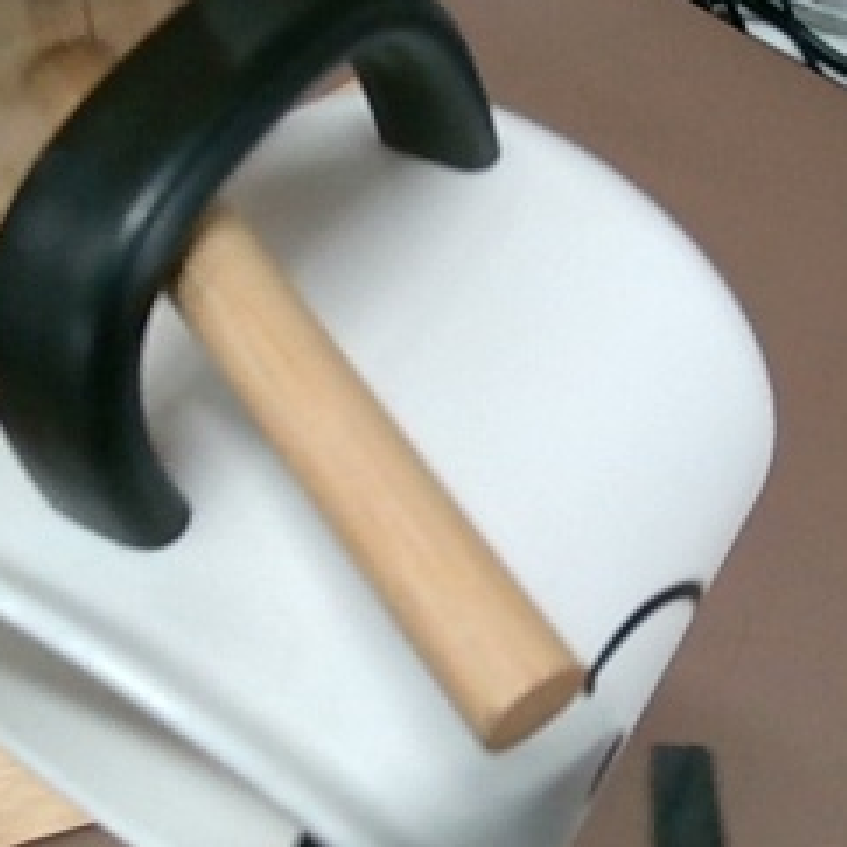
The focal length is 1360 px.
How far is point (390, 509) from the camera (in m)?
0.104
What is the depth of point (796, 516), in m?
0.472
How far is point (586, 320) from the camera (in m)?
0.154
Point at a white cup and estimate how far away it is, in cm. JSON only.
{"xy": [215, 691], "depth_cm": 11.5}
